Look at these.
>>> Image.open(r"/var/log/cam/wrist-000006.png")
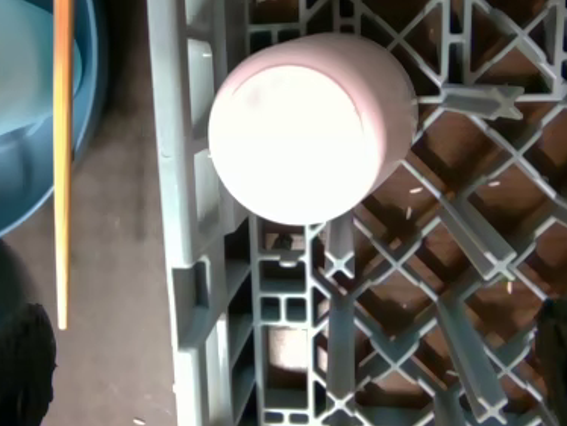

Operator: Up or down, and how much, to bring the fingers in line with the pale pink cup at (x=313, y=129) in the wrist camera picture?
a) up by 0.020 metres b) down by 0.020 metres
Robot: a
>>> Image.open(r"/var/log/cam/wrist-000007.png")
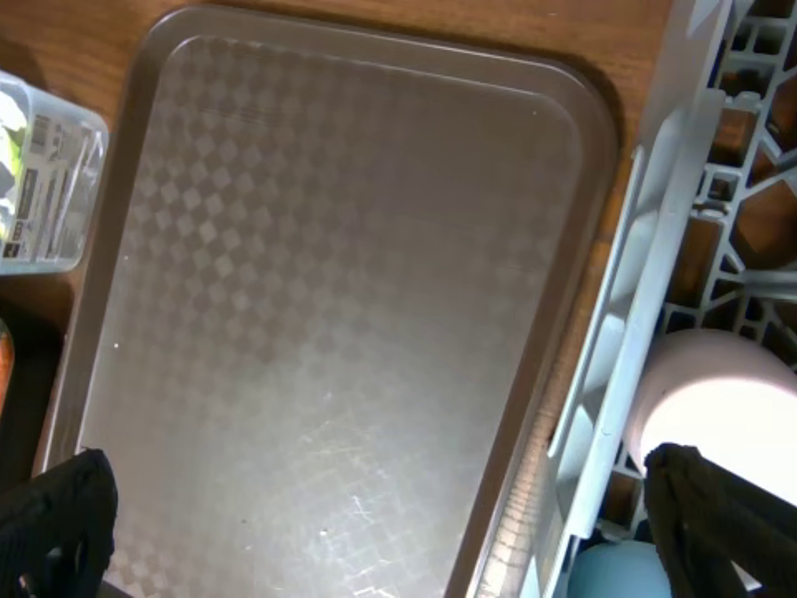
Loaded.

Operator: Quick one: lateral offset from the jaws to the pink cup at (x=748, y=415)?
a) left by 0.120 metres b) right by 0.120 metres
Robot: b
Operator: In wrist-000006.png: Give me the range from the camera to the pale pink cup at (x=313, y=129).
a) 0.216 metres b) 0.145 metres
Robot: b
